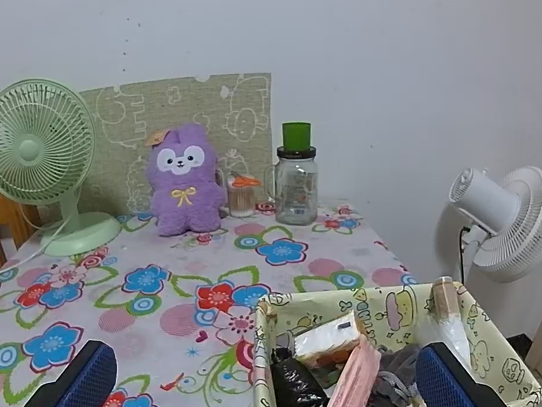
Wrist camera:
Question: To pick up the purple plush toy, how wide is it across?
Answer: 125 millimeters.

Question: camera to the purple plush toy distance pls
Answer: 654 millimeters.

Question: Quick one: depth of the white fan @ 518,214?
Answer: 659 millimeters.

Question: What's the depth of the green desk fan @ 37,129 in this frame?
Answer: 469 millimeters.

